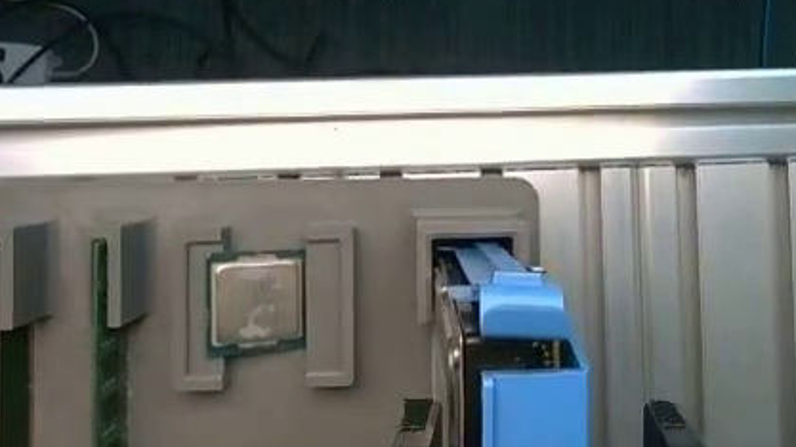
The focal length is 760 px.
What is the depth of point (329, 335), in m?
0.279
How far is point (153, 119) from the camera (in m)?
0.293
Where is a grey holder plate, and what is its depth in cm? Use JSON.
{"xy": [384, 321], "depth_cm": 28.8}
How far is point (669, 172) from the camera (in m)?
0.309
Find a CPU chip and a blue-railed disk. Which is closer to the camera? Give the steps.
CPU chip: at (256, 306), depth ≈ 27.6 cm
Blue-railed disk: at (525, 436), depth ≈ 14.1 cm
Depths: 14.1 < 27.6
Answer: blue-railed disk
